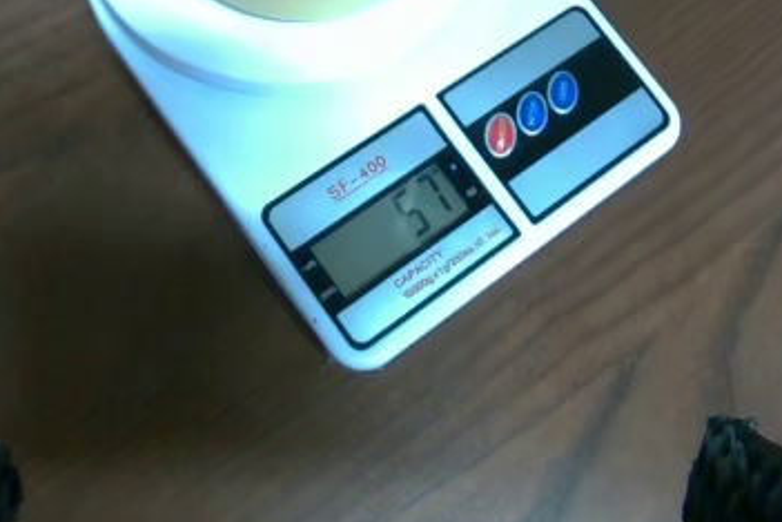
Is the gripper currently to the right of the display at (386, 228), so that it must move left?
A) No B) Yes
A) No
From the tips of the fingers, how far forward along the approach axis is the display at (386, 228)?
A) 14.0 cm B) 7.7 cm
A) 14.0 cm
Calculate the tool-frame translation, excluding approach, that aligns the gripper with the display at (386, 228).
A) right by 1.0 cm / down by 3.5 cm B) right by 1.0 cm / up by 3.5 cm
A) right by 1.0 cm / down by 3.5 cm
